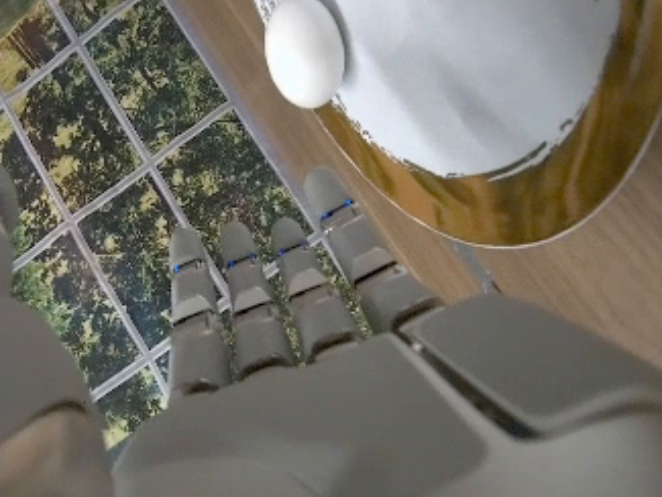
**Question:** Report the point-to-point distance between pixel (555, 218) and pixel (135, 115). Report lengths in metres. Just the number.
**Answer:** 0.536

**Question:** Report the point-to-point distance between pixel (465, 208) and pixel (642, 269). Report lengths in metres. Just the number.
**Answer:** 0.073

**Question:** Report the point-to-point distance between pixel (243, 168) and pixel (483, 194). Report lengths in metres. Just the number.
**Answer:** 0.391

**Question:** How far is pixel (465, 208) from where the picture was taken? Report lengths in metres. Just the number.
**Answer:** 0.249

**Question:** which is nearer, pixel (135, 115) or pixel (642, 269)
**Answer:** pixel (642, 269)

**Question:** What's the camera depth reading for pixel (654, 68)? Report lengths in metres. Just the number.
**Answer:** 0.134

**Question:** So how far away from us is pixel (483, 194) in this picture? Report lengths in metres. Just the number.
**Answer:** 0.236

